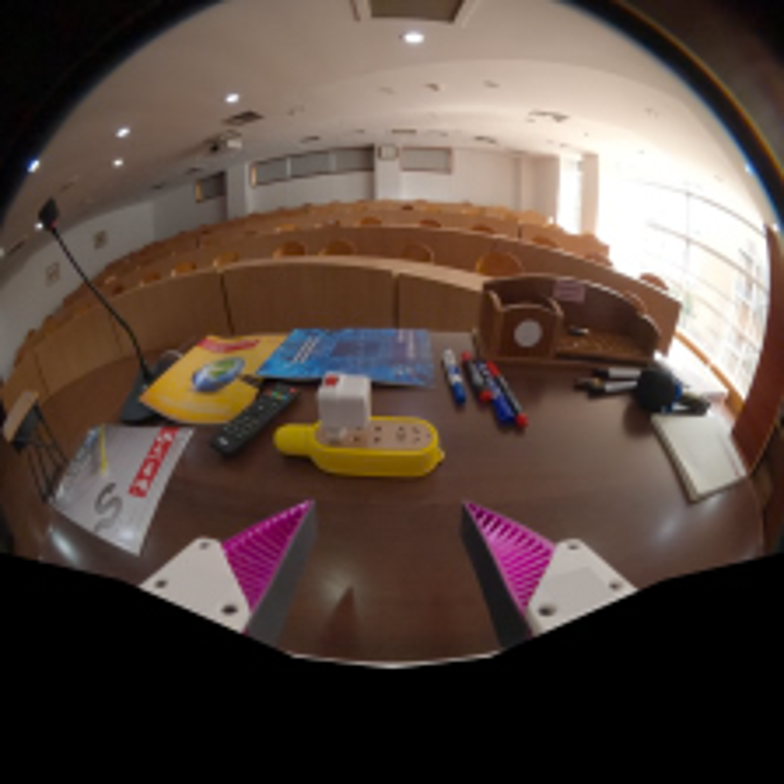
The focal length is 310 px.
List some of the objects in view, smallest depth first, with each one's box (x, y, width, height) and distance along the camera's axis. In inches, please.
black remote control: [210, 385, 91, 70]; 15.4 in
marker pen: [476, 360, 38, 64]; 15.4 in
yellow book: [140, 336, 144, 88]; 17.7 in
wooden desk organizer: [480, 273, 178, 91]; 18.0 in
marker pen: [462, 354, 32, 48]; 18.3 in
marker pen: [441, 350, 25, 56]; 18.9 in
blue book: [256, 329, 178, 59]; 20.6 in
wooden chair: [476, 252, 49, 24]; 87.9 in
wooden chair: [402, 242, 32, 20]; 89.8 in
wooden chair: [318, 238, 39, 18]; 104.1 in
wooden chair: [273, 242, 35, 17]; 109.7 in
wooden chair: [172, 259, 24, 17]; 120.2 in

